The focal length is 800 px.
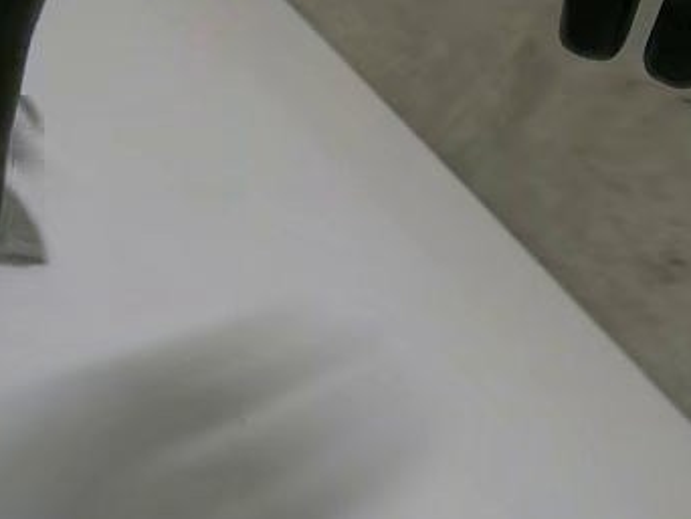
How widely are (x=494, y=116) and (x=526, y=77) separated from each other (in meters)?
0.040

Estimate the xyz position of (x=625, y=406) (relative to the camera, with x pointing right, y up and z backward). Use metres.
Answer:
(0.195, -0.103, -0.553)

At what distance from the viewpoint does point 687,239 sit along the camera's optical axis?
1.922 feet

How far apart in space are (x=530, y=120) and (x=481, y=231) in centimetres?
10.4

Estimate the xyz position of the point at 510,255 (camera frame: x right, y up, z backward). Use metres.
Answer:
(0.126, 0.003, -0.606)

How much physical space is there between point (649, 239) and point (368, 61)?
0.283 meters

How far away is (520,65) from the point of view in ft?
2.078

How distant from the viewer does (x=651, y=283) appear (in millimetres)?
604

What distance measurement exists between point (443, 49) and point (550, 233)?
0.178 m

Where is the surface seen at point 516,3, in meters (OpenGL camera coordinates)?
(0.136, 0.204, -0.628)

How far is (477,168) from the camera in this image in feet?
2.178

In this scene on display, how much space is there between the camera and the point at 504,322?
0.514 meters

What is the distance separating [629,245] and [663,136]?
0.086m

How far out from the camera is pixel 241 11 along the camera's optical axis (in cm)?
63.3

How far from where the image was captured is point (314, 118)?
0.577 meters

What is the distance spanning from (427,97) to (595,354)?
10.08 inches

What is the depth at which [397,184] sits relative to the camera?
578 mm

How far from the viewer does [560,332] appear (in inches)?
22.43
